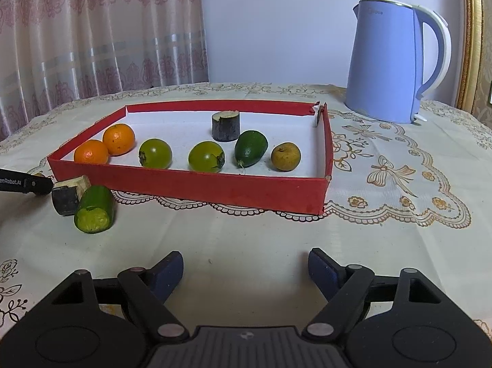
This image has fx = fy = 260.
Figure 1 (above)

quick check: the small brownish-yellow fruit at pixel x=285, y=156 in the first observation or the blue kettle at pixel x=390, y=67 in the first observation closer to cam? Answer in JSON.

{"result": "small brownish-yellow fruit"}

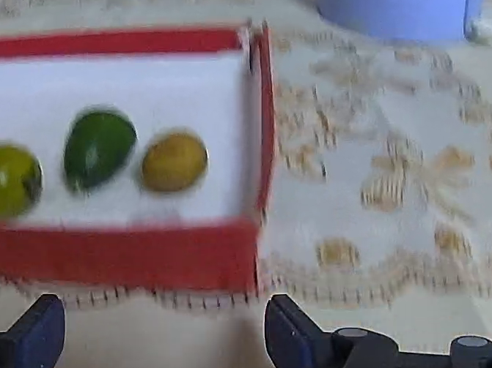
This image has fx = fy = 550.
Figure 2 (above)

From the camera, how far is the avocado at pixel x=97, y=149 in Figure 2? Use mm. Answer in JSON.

{"result_mm": 245}

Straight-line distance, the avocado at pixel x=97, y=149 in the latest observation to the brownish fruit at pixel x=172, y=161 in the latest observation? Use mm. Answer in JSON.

{"result_mm": 36}

